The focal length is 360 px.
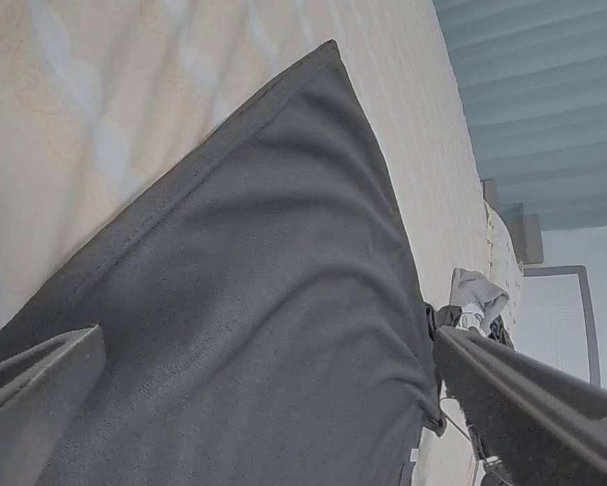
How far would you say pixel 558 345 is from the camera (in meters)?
1.42

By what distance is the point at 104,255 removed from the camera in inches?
5.47

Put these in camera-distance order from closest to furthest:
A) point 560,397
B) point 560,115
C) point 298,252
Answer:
point 560,397
point 298,252
point 560,115

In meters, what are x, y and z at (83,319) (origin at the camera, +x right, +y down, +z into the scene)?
(-0.087, 0.034, 0.130)

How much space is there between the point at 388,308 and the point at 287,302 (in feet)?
0.67

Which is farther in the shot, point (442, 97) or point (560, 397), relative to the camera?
point (442, 97)

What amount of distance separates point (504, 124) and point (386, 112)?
1446mm

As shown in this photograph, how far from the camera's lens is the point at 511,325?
1.35 m

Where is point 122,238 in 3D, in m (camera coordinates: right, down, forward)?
(-0.078, 0.000, 0.146)

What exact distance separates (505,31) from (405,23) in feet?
3.29

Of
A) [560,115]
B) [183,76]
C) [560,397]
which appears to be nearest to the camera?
[560,397]

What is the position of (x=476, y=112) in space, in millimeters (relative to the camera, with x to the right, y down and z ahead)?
(846, -591, 1565)

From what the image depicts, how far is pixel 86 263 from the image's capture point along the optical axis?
13.2 centimetres

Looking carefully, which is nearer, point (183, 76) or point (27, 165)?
point (27, 165)

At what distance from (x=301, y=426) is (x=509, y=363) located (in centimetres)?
22.8

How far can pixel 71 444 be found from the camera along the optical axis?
4.86 inches

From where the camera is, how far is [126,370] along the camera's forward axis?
0.15 metres

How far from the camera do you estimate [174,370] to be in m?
0.17

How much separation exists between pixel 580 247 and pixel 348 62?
6.611 feet

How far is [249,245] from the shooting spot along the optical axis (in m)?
0.22

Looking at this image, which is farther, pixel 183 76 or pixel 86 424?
pixel 183 76

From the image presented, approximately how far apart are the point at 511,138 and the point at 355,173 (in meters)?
1.65

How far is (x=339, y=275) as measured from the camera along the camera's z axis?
31.7 centimetres
